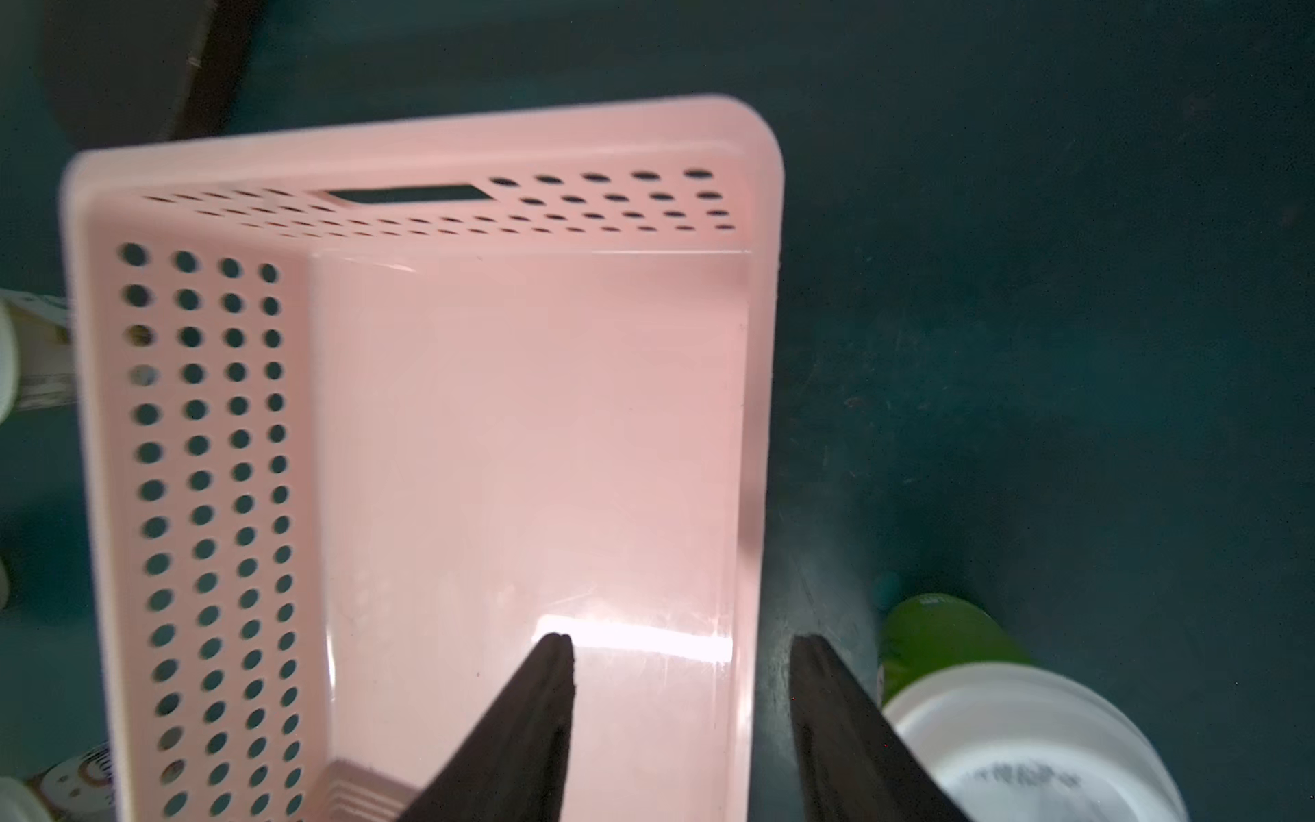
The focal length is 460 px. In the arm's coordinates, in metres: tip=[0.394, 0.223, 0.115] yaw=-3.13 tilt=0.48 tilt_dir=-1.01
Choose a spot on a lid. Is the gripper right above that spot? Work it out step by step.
Lid: pixel (1016, 738)
Spot straight below the gripper: (737, 519)
Offset right in the image ≈ 0.073 m
Offset up in the image ≈ -0.021 m
Image right, in the arm's axes = (cos(yaw), sin(yaw)) = (cos(-3.13), sin(-3.13)) = (-1.000, -0.012)
Image up, in the arm's axes = (-sin(yaw), cos(yaw)) = (0.012, -1.000)
Move = offset right × image right + offset up × image up = 0.073 × (-1.000, -0.012) + (-0.021) × (0.012, -1.000) = (-0.073, 0.020) m
New position = tip + move = (0.394, 0.223) + (-0.073, 0.020) = (0.321, 0.243) m
Distance to move = √((-0.073)² + 0.020²) = 0.076 m
Lined up (within 0.02 m)? 0.076 ≥ 0.02, so no
